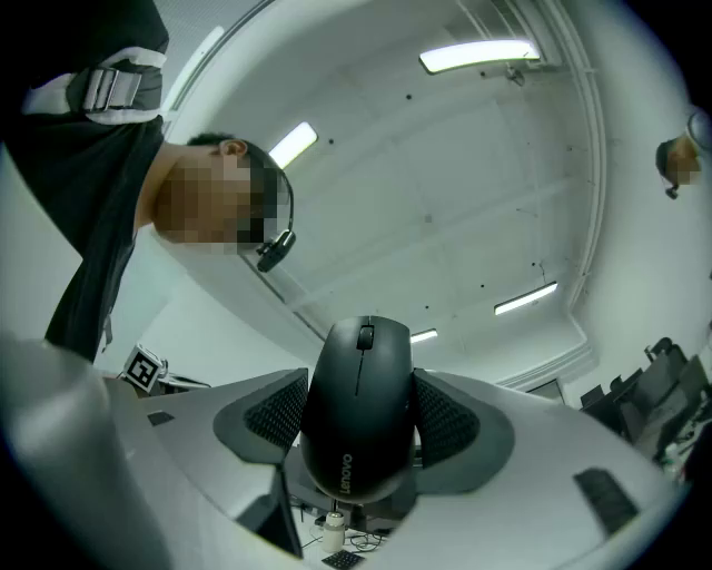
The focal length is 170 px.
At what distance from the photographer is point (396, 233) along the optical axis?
2.294 metres

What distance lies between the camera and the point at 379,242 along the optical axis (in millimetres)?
2404

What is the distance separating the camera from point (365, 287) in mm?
2948

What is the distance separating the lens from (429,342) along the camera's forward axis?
3893 mm

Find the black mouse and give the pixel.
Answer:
(356, 445)

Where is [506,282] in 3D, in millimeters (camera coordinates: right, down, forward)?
(2674, -72, 2515)

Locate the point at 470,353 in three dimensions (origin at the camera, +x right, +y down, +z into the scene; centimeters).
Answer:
(241.0, 148.3, 318.8)

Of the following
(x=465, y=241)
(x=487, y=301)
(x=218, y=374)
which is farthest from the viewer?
(x=487, y=301)

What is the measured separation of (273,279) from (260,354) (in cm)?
142.8

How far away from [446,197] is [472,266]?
4.014ft

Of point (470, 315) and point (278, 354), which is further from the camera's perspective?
point (470, 315)

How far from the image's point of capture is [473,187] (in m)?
1.757

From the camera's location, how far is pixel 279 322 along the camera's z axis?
2910 millimetres

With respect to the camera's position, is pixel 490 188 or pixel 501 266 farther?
pixel 501 266

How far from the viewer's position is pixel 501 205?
67.37 inches

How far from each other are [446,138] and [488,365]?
3971 mm

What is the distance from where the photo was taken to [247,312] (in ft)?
7.831

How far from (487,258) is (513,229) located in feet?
2.006
